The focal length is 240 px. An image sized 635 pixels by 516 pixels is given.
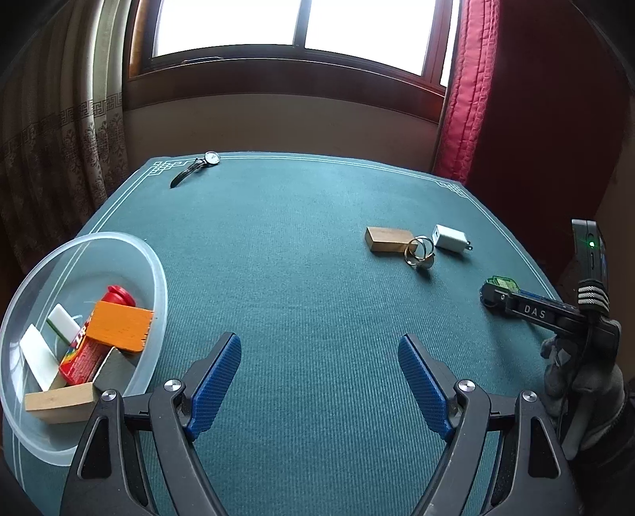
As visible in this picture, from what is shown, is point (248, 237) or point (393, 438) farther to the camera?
point (248, 237)

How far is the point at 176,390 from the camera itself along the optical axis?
2.64 inches

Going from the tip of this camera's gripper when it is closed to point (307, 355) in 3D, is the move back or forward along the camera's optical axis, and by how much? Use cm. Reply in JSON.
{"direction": "forward", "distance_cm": 3.7}

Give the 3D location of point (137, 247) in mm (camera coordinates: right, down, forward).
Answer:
(-158, -18, 172)

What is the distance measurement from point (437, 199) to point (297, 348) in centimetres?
39.8

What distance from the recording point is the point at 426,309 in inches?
8.42

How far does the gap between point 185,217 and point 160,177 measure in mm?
173

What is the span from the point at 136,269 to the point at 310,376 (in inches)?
7.03

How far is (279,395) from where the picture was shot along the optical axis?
14.3 centimetres

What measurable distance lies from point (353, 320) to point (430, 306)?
0.083m

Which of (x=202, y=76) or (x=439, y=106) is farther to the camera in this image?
(x=439, y=106)

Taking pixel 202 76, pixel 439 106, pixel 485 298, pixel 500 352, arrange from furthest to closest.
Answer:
pixel 439 106, pixel 202 76, pixel 485 298, pixel 500 352

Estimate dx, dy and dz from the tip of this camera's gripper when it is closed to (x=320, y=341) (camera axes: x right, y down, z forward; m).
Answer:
(0.002, 0.020, 0.046)

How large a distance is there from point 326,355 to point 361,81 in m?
0.746

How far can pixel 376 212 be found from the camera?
32.9 centimetres

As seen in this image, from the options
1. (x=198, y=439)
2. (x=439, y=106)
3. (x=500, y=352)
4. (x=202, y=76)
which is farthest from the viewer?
(x=439, y=106)

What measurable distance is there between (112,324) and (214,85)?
69.6 centimetres

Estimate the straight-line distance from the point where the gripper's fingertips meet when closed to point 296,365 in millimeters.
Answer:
47

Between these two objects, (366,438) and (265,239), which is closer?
(366,438)

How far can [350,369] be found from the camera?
16.3cm

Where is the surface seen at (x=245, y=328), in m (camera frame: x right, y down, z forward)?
(-0.054, 0.046, 0.175)

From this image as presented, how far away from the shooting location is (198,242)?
0.237 metres

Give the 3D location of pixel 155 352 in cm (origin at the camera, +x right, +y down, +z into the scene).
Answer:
(-9.6, 5.0, 11.5)

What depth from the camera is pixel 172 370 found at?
139 millimetres

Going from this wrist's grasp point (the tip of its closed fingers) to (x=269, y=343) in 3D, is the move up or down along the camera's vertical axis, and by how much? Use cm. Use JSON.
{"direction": "down", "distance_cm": 2.1}

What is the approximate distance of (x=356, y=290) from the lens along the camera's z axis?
8.64 inches

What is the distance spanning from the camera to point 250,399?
0.138m
